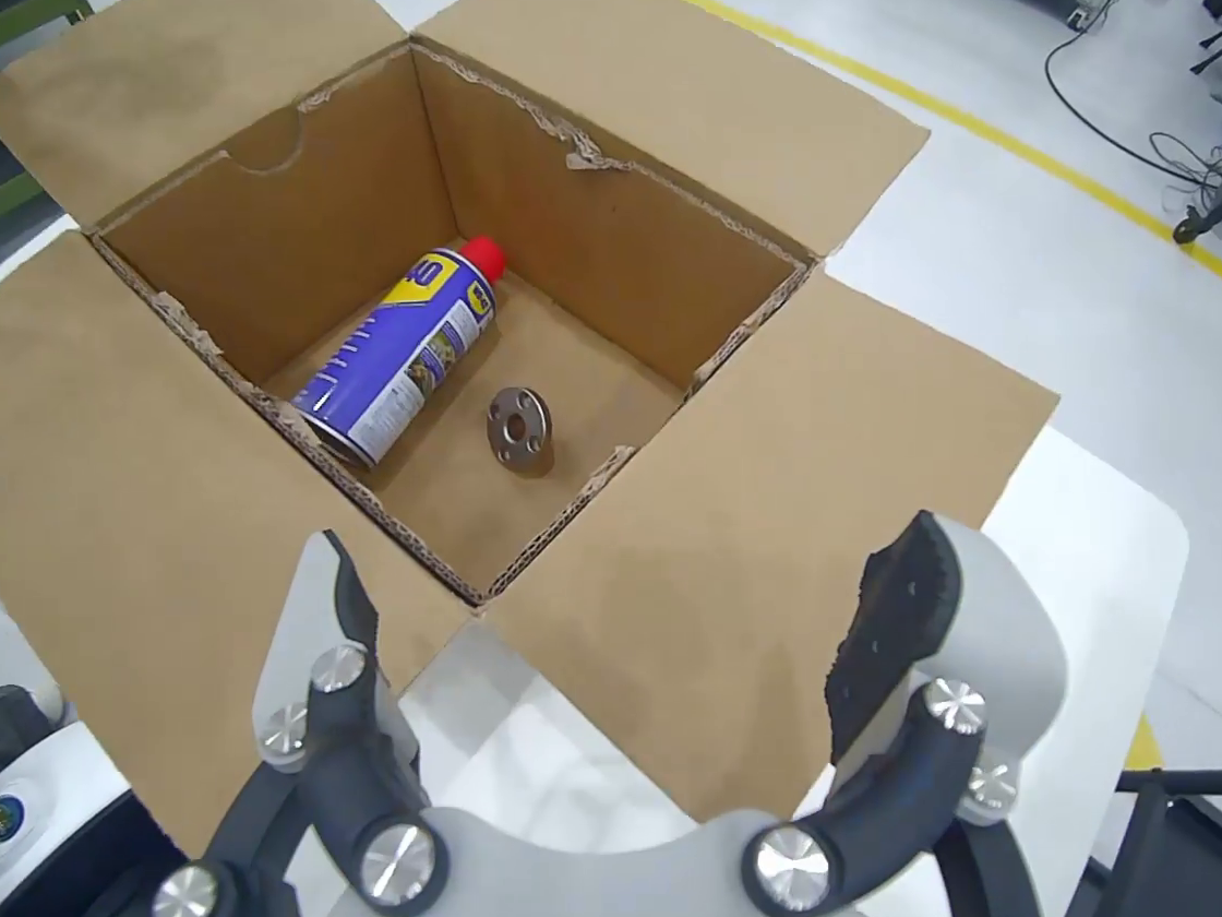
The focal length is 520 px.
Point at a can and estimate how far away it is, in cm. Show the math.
Pixel: (402, 350)
Edge pixels: (371, 309), (446, 375)
Size in the image = √((446 - 371)² + (375 - 309)²) = 100 px
True size ≈ 6.3 cm
Distance = focal length · true size / size in the image = 520 · 6.3 / 100 = 32.8 cm
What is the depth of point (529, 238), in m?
0.395
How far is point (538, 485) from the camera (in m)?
0.375
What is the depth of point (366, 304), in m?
0.428
